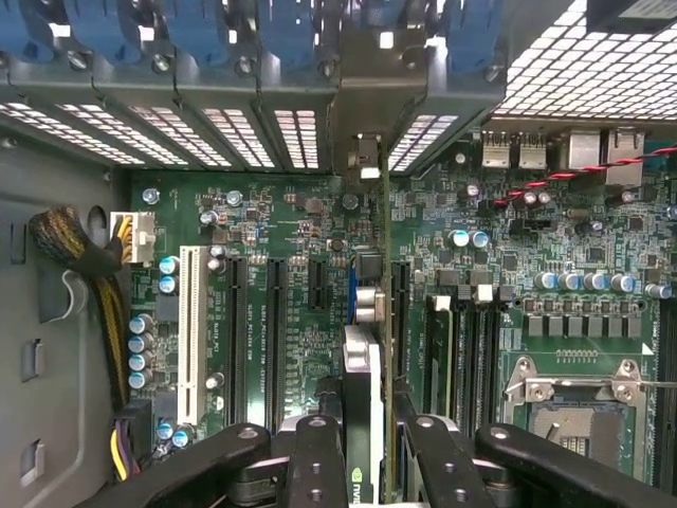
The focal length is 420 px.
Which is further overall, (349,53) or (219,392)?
(219,392)

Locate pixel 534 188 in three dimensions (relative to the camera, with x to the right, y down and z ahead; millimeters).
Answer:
(99, -35, 208)

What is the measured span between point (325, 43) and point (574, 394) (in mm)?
210

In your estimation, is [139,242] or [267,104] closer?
[267,104]

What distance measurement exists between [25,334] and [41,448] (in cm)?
4.5

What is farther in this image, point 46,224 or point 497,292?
point 497,292

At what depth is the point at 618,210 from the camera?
0.705ft

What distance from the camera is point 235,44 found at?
3.83 inches

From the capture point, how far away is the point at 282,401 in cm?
21.1

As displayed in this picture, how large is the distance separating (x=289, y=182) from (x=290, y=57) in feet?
0.375

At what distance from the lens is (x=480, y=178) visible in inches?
8.29

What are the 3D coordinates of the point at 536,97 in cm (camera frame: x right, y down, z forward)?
(7.6, -6.1, 15.7)

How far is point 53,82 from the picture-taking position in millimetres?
101

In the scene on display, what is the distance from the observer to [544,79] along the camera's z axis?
0.460 feet

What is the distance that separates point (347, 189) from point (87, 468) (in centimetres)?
17.7

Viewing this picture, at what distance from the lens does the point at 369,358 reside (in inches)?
5.11

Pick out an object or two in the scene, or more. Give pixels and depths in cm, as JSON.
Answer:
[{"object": "perforated slot covers", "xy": [159, 131], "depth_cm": 14.0}, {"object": "upright memory sticks", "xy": [440, 350], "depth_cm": 19.6}, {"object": "gpu", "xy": [363, 372], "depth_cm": 12.6}, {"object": "blue clips", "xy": [202, 26], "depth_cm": 8.7}, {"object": "metal-framed processor socket", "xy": [560, 397], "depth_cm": 21.3}, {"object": "green motherboard", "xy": [286, 221], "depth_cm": 21.0}]

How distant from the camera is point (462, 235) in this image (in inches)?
8.06
